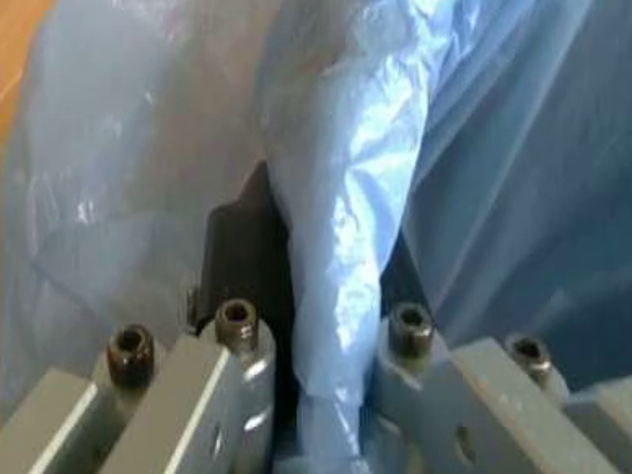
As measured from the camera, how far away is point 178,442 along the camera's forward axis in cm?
7.2

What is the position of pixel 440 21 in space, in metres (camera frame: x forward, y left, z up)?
(0.117, -0.027, 0.035)

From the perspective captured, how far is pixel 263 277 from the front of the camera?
0.110 metres

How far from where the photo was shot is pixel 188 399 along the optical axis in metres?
0.077

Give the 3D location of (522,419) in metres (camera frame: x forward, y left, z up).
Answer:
(0.078, -0.028, -0.019)

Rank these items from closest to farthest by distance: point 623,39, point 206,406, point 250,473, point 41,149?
1. point 206,406
2. point 250,473
3. point 41,149
4. point 623,39

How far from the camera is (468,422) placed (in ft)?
0.280

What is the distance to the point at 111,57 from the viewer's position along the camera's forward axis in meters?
0.166

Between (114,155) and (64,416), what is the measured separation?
0.329 feet

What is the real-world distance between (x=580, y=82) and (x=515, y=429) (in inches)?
6.80

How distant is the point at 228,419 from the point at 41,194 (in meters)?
0.106

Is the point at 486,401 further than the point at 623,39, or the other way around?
the point at 623,39

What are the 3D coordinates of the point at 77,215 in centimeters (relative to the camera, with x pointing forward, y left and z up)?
(15.9, 7.5, 0.5)

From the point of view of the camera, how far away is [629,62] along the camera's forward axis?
21.4 centimetres

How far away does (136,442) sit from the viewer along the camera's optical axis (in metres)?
0.071

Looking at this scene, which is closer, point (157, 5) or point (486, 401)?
point (486, 401)

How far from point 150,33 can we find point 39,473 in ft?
0.419

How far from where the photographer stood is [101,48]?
16.6cm

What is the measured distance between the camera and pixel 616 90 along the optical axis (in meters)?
0.219

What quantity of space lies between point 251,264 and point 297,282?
0.014 metres

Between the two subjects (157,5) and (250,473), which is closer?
(250,473)

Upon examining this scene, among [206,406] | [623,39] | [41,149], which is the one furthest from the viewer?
[623,39]

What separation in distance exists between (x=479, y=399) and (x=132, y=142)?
0.402 feet
